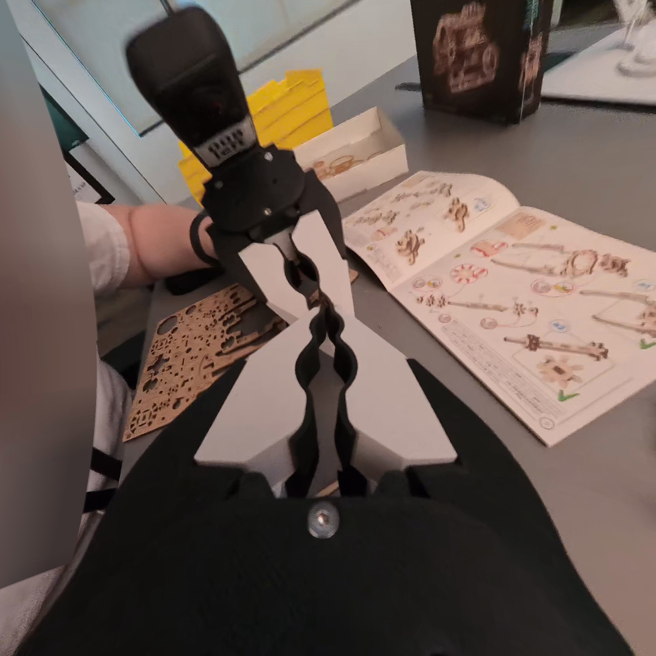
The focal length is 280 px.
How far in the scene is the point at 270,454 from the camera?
0.066m

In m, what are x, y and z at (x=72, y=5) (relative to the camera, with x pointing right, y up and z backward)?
(-1.646, 2.077, -1.771)

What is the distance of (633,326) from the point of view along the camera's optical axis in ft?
0.527

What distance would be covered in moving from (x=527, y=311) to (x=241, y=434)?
20.3 centimetres

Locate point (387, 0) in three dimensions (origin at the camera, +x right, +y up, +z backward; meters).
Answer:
(0.481, 2.629, -2.210)

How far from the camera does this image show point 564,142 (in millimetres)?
277

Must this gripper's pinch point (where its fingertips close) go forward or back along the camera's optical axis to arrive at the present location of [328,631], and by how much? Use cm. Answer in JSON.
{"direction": "back", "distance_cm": 11.5}

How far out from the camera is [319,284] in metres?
0.182

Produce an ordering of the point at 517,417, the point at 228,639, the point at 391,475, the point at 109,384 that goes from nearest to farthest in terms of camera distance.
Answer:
the point at 228,639 → the point at 391,475 → the point at 517,417 → the point at 109,384

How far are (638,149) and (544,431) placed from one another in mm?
273

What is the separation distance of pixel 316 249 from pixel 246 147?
86mm

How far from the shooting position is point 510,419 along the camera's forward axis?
6.19 inches

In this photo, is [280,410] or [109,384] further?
[109,384]

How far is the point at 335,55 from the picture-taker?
230.8 centimetres

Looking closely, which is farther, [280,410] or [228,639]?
[280,410]

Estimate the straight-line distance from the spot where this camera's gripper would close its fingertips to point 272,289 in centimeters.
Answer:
4.9

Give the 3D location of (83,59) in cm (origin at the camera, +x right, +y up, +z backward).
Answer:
(-170.2, 187.4, -191.9)

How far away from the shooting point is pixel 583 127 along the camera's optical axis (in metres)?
0.279

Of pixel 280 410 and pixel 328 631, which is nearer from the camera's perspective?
pixel 328 631

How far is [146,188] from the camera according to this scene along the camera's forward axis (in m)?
2.413

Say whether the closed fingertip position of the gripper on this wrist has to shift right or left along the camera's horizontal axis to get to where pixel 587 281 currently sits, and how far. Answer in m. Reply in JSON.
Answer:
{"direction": "right", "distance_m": 0.177}

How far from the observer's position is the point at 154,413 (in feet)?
0.865

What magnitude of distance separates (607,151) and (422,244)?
18.5cm

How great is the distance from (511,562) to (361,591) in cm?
2.5

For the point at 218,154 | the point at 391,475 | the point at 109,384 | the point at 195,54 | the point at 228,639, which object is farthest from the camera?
the point at 109,384

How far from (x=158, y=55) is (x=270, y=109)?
41.7cm

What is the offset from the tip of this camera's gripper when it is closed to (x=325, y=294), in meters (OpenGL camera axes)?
(0.000, 0.009, -0.027)
